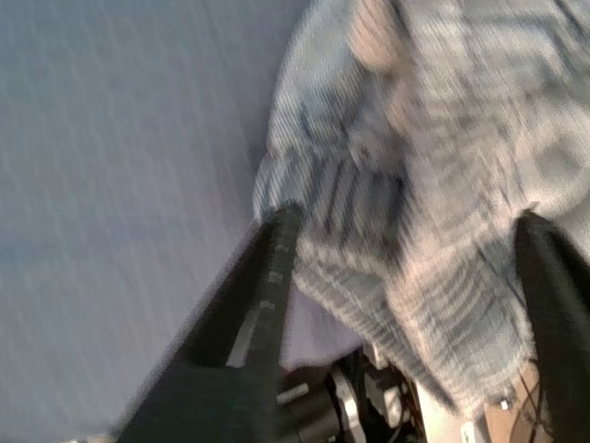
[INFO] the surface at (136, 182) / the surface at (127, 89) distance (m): 0.030
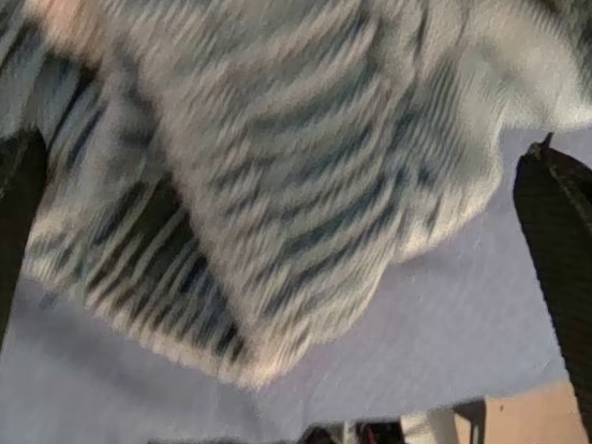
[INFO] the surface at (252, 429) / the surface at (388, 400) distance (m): 0.053
